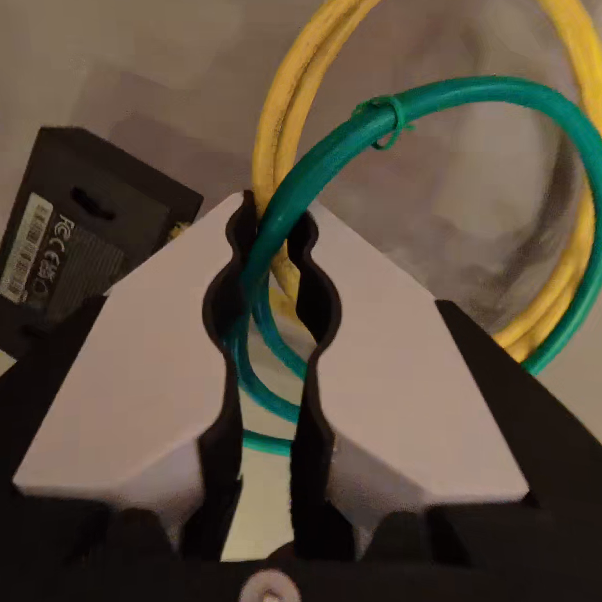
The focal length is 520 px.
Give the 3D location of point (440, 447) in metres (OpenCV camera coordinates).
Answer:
(0.018, 0.019, 0.073)

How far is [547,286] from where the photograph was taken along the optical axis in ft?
0.607

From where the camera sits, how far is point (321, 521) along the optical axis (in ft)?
0.733

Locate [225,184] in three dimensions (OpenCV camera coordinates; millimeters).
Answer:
(-30, -47, 197)

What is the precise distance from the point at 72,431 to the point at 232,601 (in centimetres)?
3.2

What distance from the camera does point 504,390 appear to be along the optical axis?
0.082 metres

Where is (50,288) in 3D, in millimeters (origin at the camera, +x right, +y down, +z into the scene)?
(-88, -5, 175)

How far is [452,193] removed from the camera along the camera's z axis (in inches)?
7.92

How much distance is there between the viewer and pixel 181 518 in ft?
0.251

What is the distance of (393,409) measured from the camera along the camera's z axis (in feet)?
0.253

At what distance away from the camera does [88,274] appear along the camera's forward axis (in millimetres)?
172

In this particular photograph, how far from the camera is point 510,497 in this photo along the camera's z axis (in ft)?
0.224

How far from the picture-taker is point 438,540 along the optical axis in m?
0.065
